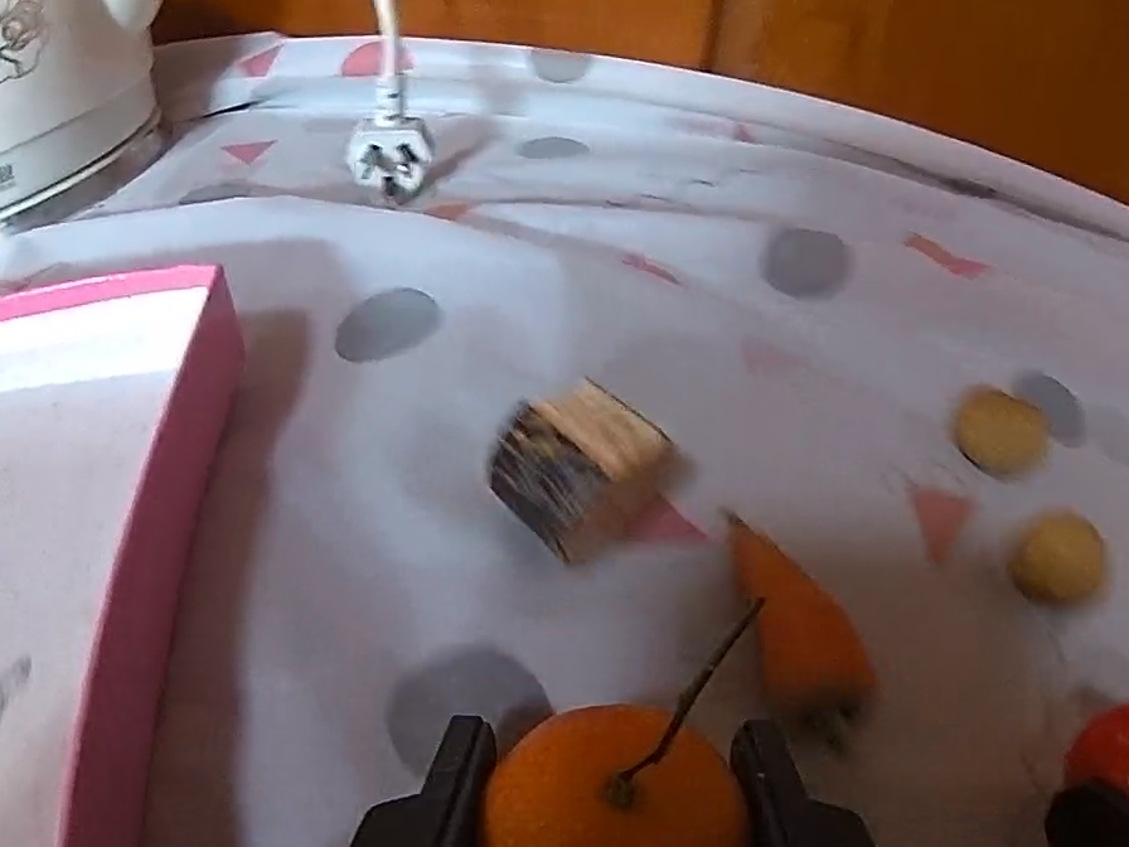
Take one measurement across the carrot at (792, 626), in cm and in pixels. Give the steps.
Actual size ≈ 1.8 cm
Opposite edges: (758, 636), (845, 613)
Size in the image = √((845 - 758)² + (636 - 613)²) = 90 px
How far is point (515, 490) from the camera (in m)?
0.15
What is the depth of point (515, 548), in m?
0.17
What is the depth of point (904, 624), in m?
0.17
